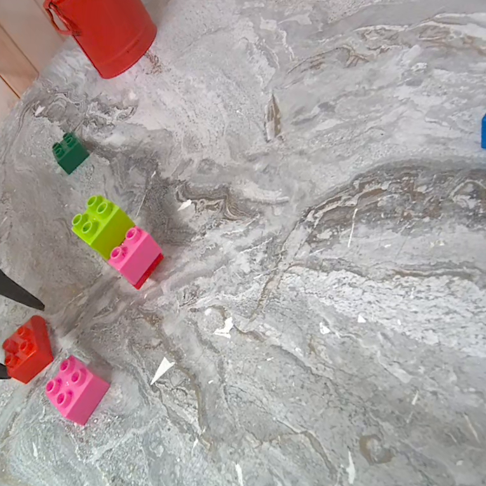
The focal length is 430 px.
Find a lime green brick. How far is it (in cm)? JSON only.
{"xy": [104, 223], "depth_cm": 29.5}
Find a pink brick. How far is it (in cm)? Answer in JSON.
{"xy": [79, 388], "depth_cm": 29.0}
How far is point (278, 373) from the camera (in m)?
0.241
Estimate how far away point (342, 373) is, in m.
0.222
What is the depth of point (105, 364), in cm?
31.6
